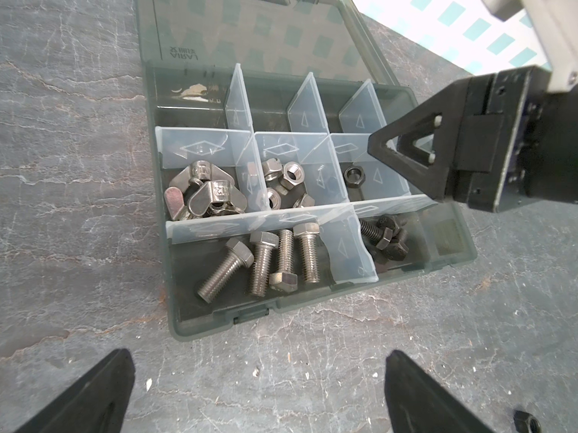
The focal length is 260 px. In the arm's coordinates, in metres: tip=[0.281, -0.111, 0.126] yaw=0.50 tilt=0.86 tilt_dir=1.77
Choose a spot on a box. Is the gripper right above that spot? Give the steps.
Box: at (201, 330)
Spot straight below the gripper: (203, 342)
Error right in the image ≈ -0.008 m
Error up in the image ≈ 0.010 m
Image right, in the arm's axes = (cos(yaw), sin(yaw)) = (cos(0.50), sin(0.50)) = (0.878, 0.479)
Image up, in the arm's axes = (-sin(yaw), cos(yaw)) = (-0.479, 0.878)
Move = error right × image right + error up × image up = -0.008 × (0.878, 0.479) + 0.010 × (-0.479, 0.878) = (-0.012, 0.005) m
Target = tip + move = (0.281, -0.111) + (-0.012, 0.005) = (0.269, -0.106) m
Length of the move = √((-0.012)² + 0.005²) = 0.013 m
Lined up (within 0.02 m)? 0.013 < 0.02, so yes
